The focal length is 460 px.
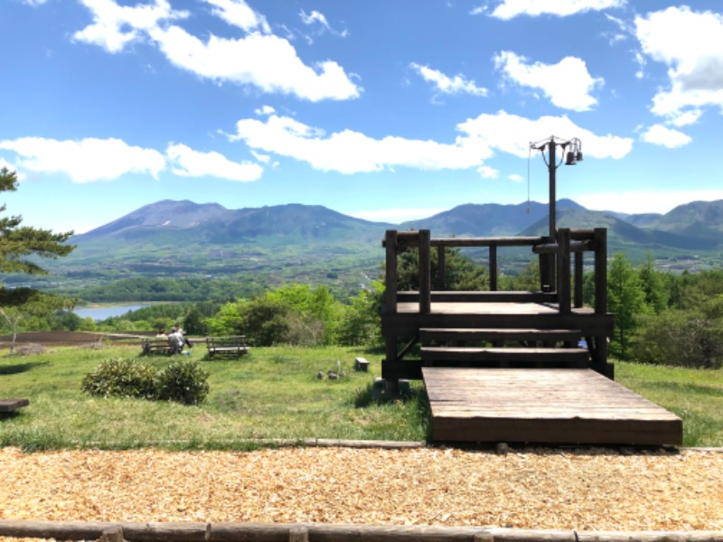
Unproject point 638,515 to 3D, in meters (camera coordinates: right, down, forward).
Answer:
(2.39, 2.11, 4.00)

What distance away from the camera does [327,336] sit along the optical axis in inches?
1853

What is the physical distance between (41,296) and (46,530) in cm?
2509

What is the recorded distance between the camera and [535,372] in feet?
24.6

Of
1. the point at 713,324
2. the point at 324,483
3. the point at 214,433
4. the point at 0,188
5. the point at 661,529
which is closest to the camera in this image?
the point at 661,529

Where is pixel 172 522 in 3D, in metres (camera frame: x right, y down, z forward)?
(-1.60, 2.13, 3.92)

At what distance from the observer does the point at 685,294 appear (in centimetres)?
5753

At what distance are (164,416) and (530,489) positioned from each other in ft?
19.3

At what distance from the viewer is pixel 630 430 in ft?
17.4

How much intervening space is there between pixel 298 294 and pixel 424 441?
2166 inches

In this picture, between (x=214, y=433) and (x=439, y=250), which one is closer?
(x=214, y=433)

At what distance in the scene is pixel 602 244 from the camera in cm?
841

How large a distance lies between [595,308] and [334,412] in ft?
16.6

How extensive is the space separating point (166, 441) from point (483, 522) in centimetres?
405

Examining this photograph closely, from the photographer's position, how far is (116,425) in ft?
22.5

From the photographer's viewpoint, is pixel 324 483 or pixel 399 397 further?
pixel 399 397

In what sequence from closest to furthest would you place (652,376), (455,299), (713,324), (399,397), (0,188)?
(399,397)
(455,299)
(652,376)
(0,188)
(713,324)

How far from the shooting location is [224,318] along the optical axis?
5772 centimetres

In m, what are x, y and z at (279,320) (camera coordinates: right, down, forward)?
(-5.95, 3.58, 33.69)

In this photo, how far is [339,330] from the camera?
51.1 meters

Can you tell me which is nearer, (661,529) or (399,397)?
(661,529)

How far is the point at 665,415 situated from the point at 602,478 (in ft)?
4.56

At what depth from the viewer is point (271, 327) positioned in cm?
3388
